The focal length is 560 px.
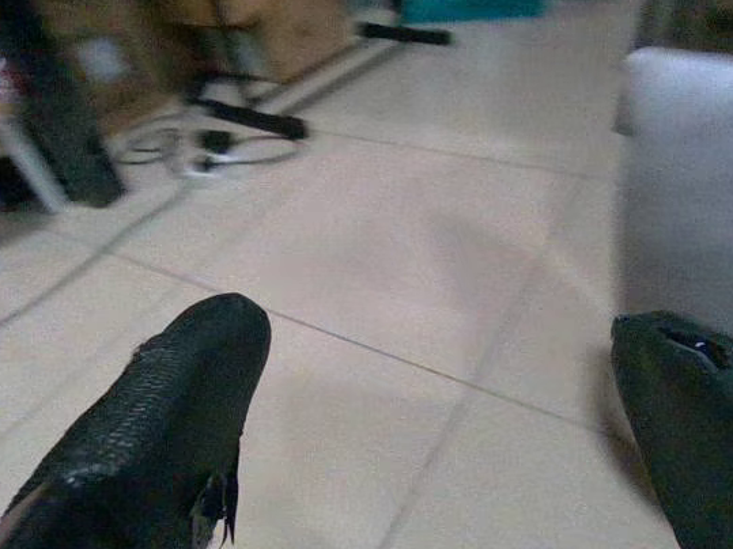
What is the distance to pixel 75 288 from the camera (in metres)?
1.019

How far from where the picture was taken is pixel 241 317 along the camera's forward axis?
89mm

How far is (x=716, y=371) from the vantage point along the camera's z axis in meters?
0.072

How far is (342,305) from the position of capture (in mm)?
883

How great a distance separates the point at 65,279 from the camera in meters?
1.046

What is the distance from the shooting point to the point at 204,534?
73mm

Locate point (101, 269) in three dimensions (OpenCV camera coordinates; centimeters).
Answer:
(-48.7, -0.8, 105.0)

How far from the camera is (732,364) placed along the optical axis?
0.072m

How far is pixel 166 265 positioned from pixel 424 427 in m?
0.581

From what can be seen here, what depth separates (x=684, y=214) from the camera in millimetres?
391

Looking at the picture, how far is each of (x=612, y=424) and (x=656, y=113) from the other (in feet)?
1.333

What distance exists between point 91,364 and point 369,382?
43.4 cm

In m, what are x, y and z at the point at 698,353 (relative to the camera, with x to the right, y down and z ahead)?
(0.046, 0.011, 0.075)

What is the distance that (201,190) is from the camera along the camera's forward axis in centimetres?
121.0

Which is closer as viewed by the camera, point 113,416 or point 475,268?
point 113,416

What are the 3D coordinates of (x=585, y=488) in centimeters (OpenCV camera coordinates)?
(24.6, 24.1, 60.6)

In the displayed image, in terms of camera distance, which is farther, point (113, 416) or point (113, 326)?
point (113, 326)

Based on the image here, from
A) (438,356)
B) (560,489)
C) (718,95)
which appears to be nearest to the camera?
(718,95)

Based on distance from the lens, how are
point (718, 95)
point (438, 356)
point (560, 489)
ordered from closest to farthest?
point (718, 95) < point (560, 489) < point (438, 356)

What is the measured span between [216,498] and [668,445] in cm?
6.4

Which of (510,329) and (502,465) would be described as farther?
(510,329)

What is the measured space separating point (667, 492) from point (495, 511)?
0.587m

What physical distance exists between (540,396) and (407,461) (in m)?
0.192
